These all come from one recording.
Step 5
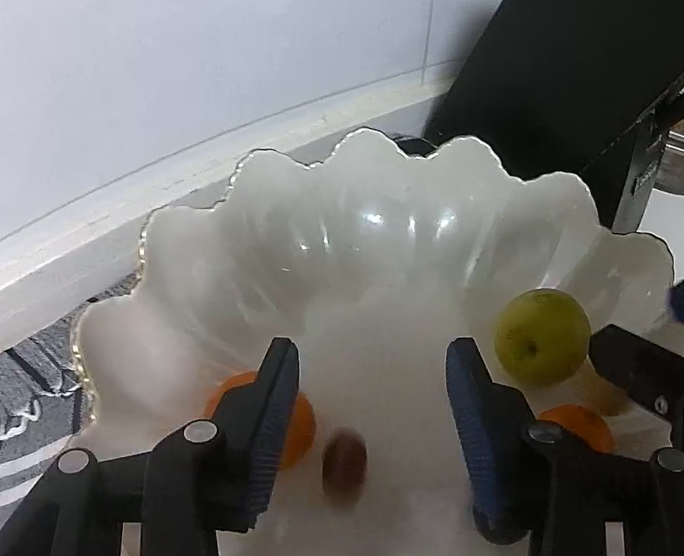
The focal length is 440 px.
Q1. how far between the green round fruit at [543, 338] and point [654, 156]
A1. 155 mm

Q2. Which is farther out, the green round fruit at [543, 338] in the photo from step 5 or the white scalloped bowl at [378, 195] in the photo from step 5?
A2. the white scalloped bowl

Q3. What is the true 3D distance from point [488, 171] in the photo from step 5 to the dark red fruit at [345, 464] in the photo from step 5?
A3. 173 mm

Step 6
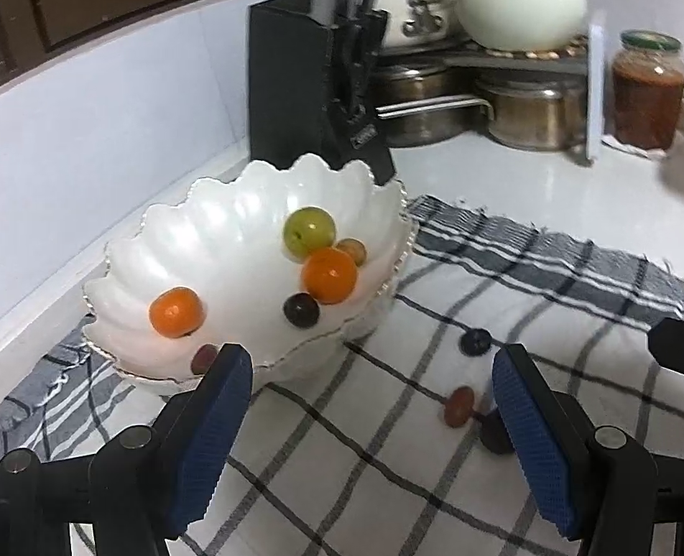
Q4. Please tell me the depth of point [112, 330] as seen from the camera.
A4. 322 mm

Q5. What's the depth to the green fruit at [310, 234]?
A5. 381 mm

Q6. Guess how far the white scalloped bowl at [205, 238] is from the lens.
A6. 443 mm

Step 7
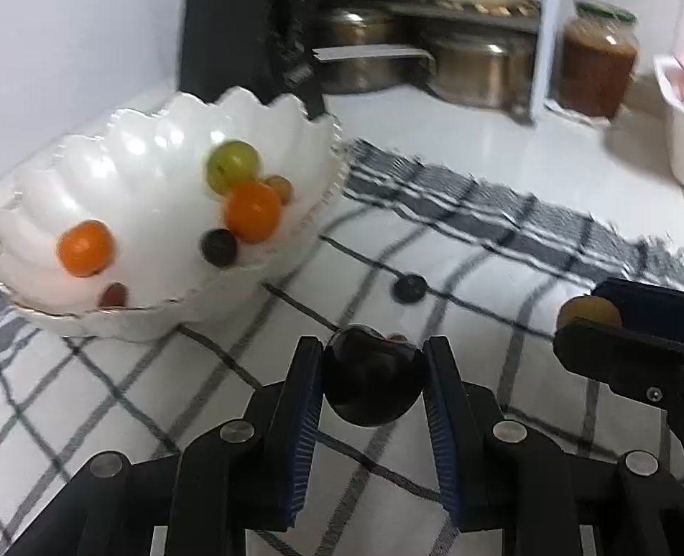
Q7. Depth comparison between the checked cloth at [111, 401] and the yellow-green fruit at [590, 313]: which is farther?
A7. the checked cloth

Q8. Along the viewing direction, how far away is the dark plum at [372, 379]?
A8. 113 mm

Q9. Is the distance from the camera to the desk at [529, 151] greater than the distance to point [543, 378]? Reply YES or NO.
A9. YES

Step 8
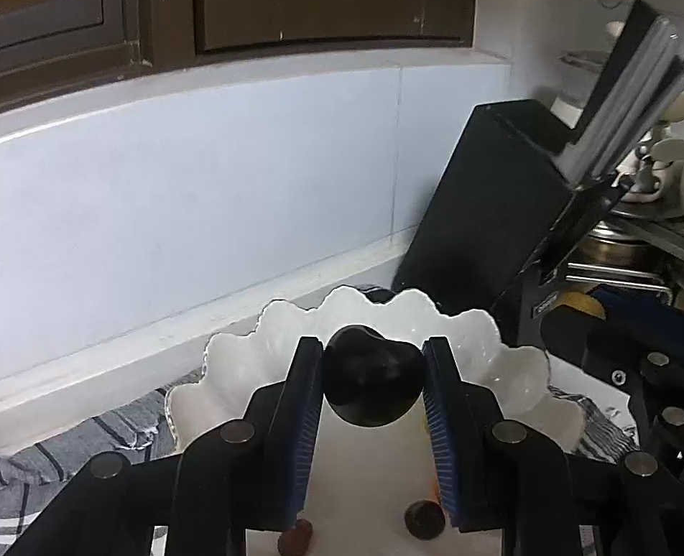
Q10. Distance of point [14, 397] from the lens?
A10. 294 mm

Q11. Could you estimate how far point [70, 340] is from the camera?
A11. 320 mm

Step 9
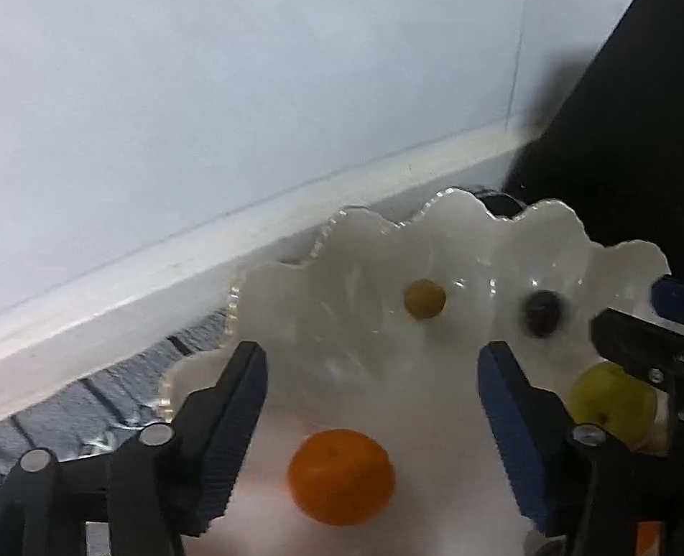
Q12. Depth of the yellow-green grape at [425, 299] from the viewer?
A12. 245 mm

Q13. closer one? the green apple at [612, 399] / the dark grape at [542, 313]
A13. the green apple

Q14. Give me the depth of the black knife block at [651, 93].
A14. 175 mm

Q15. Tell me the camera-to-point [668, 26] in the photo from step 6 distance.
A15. 409 mm

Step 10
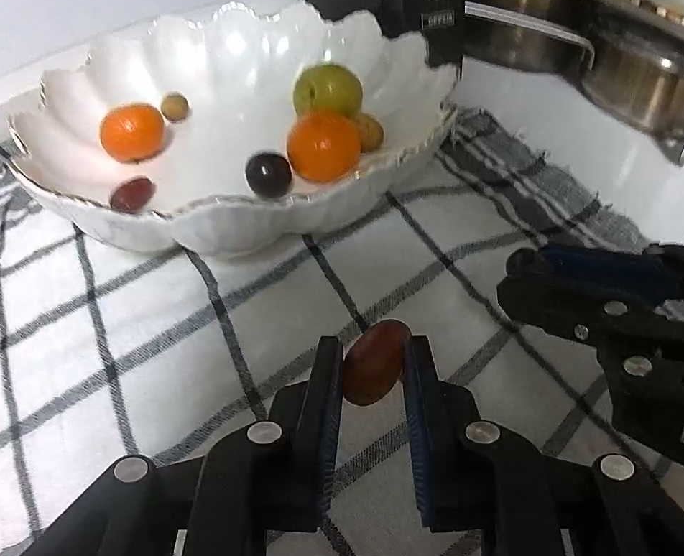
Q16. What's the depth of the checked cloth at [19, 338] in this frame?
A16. 190 mm

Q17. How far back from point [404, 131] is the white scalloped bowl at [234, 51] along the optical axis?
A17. 73 mm

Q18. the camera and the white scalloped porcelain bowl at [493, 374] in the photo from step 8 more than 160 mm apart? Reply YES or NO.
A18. YES

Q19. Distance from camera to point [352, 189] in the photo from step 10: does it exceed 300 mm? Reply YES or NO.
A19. NO

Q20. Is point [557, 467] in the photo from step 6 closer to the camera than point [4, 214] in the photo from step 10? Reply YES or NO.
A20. YES

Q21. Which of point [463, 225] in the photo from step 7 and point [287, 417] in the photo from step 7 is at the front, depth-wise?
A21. point [287, 417] in the photo from step 7

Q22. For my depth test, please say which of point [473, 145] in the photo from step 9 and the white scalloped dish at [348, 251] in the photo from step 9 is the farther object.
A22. point [473, 145] in the photo from step 9

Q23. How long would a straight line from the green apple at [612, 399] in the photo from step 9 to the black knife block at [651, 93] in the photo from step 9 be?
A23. 158 mm

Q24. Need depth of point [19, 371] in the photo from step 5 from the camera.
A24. 209 mm

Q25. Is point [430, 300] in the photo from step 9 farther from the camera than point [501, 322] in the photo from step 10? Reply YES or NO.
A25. YES

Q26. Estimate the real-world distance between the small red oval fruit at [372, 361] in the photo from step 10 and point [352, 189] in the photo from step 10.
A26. 82 mm

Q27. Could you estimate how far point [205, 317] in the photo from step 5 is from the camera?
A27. 210 mm

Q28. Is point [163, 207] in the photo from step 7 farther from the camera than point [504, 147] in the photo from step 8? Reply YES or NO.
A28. YES

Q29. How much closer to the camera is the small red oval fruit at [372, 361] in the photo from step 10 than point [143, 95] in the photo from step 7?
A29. 331 mm

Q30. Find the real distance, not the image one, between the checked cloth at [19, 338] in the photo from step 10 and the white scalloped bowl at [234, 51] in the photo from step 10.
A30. 284 mm

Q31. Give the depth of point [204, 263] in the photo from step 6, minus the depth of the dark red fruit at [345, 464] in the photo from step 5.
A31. 256 mm

